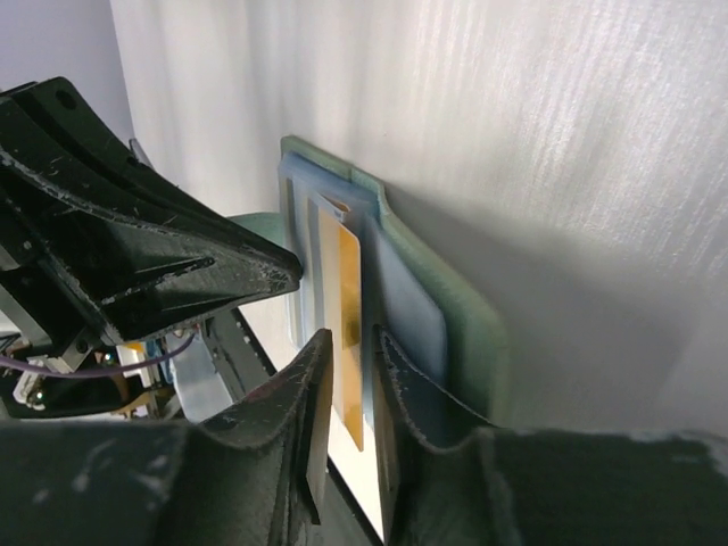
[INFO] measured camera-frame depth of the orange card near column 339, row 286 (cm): 15.6
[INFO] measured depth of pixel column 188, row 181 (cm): 41.2
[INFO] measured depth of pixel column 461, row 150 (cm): 11.6
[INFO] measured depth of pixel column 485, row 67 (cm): 10.3
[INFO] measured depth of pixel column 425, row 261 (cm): 12.8
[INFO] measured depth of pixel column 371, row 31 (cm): 13.5
